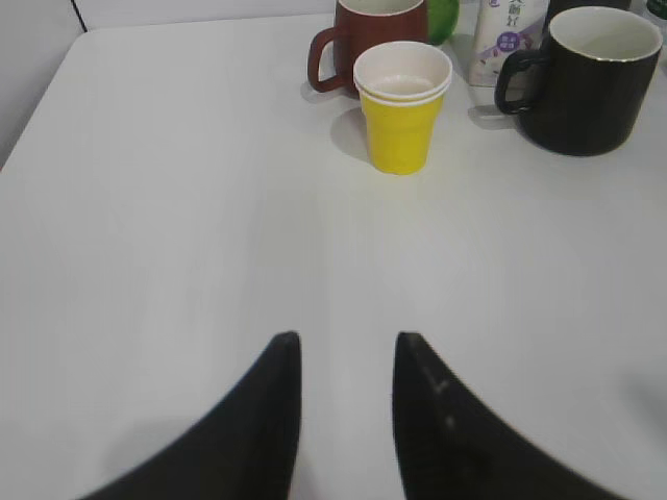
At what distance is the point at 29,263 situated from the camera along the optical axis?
0.375m

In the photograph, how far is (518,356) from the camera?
306 millimetres

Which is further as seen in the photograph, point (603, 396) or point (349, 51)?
point (349, 51)

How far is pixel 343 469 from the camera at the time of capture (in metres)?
0.269

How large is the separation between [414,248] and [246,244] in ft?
0.400

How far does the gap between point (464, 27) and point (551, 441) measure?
45.1 centimetres

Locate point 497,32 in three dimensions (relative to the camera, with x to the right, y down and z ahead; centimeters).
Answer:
(14.3, -17.5, 45.1)

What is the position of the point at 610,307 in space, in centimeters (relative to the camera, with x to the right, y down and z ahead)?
(17.4, 4.7, 32.5)

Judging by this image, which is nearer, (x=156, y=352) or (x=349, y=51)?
(x=156, y=352)

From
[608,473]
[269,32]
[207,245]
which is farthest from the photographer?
[269,32]

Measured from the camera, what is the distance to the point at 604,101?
38.1cm

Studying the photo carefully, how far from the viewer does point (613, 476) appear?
10.24 inches

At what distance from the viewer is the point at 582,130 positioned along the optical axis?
402 millimetres

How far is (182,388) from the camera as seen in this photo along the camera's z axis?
0.999 ft

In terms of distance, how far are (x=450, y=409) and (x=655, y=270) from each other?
324 mm

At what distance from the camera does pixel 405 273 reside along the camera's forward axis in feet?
1.150

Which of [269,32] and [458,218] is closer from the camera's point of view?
[458,218]

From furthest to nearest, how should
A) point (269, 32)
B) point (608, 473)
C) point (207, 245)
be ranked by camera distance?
point (269, 32), point (207, 245), point (608, 473)

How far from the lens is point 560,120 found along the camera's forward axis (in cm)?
40.6

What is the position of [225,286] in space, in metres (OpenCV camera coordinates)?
(-0.074, 0.037, 0.351)

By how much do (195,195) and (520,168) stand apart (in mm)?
262

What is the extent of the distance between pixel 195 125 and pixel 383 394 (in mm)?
306

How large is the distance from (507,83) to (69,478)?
397mm
